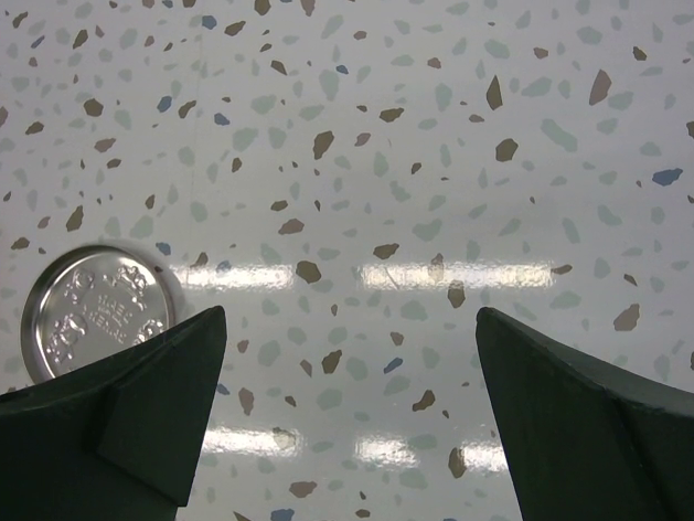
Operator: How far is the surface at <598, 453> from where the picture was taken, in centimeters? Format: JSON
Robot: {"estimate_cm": 7.4}
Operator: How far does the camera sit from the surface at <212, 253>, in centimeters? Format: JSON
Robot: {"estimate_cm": 35.4}
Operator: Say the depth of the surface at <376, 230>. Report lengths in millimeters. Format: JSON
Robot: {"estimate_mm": 330}
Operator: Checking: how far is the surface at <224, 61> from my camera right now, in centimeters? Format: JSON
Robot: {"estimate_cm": 37.1}
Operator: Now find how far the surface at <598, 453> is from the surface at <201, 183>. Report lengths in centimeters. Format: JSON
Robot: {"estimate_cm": 34.6}
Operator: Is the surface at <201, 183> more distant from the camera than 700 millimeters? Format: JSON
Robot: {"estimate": false}
